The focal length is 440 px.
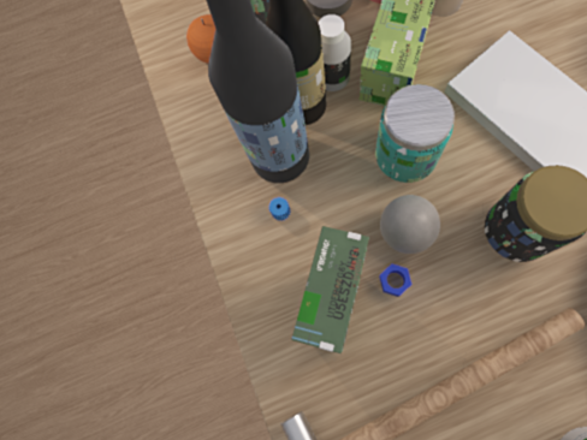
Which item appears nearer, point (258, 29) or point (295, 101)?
point (258, 29)

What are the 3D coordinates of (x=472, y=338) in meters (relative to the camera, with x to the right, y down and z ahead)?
(0.200, 0.133, 0.480)

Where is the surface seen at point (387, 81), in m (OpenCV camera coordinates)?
(0.113, -0.165, 0.518)

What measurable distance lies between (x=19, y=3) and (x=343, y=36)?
177.7 centimetres

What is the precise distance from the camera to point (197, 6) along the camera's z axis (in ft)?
2.130

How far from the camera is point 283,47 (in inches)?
14.80

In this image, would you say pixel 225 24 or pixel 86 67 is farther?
pixel 86 67

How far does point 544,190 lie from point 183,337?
114.6 cm

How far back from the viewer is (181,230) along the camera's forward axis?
142.5 centimetres

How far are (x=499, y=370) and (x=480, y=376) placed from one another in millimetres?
22

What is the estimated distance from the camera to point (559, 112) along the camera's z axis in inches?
20.44

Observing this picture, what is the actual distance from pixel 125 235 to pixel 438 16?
3.820 feet

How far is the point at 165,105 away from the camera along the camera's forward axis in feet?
1.995

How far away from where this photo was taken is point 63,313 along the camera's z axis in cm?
139.2

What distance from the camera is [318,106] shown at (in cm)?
54.6

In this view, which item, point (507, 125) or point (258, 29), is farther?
point (507, 125)

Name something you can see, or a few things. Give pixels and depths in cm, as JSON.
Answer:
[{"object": "jar", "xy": [543, 213], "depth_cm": 39.9}, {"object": "bottle", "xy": [295, 27], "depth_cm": 41.9}]

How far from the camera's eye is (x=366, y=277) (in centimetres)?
51.2
